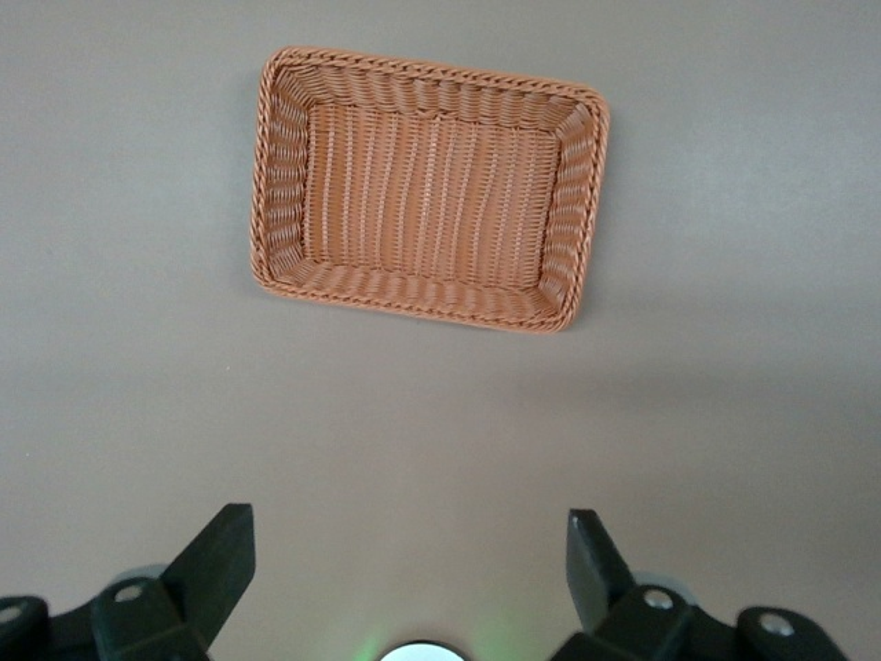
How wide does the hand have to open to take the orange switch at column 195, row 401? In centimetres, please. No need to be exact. I can't find the orange switch in this picture.
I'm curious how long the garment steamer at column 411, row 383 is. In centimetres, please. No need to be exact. I can't tell, because I don't see any garment steamer.
